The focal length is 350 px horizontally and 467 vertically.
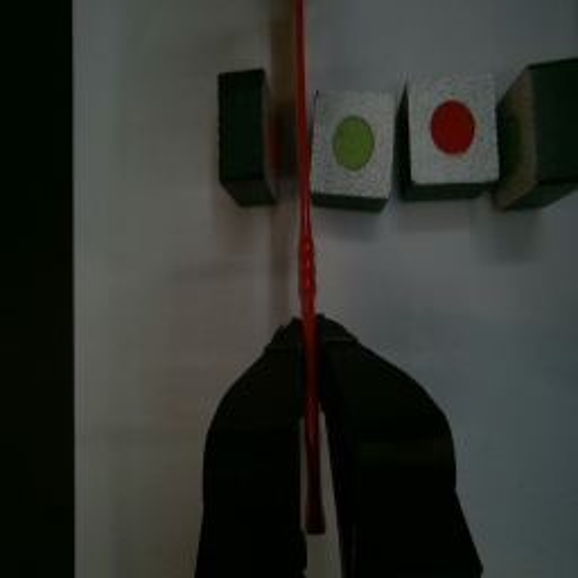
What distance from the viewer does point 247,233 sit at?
187 mm

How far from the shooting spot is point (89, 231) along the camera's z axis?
0.198m

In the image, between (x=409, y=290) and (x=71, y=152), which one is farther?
(x=71, y=152)

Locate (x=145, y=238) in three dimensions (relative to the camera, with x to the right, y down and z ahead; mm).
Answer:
(-80, -21, 194)

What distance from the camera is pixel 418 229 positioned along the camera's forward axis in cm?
17.6

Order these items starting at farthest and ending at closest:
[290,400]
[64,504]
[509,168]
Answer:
[64,504]
[509,168]
[290,400]

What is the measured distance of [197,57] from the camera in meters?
0.196

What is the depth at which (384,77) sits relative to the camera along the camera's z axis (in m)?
0.182

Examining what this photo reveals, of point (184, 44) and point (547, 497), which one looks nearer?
point (547, 497)

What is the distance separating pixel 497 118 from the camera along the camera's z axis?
162 millimetres

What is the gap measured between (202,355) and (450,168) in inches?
5.38

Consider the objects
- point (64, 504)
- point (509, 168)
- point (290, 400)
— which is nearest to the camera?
point (290, 400)

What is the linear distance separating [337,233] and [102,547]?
0.176 meters

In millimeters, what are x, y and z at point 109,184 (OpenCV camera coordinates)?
(-103, -45, 198)

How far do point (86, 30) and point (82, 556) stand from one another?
0.730ft

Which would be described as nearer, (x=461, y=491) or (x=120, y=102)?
(x=461, y=491)

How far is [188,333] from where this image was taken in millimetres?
188

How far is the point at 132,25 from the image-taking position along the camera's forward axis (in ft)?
0.663

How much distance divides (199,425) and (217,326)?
0.040 metres

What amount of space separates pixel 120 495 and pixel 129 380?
0.151 feet

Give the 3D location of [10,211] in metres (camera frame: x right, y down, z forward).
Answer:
(-0.164, -0.034, 0.204)

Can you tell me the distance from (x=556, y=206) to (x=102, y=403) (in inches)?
9.63

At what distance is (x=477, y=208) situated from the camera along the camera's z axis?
0.567 ft
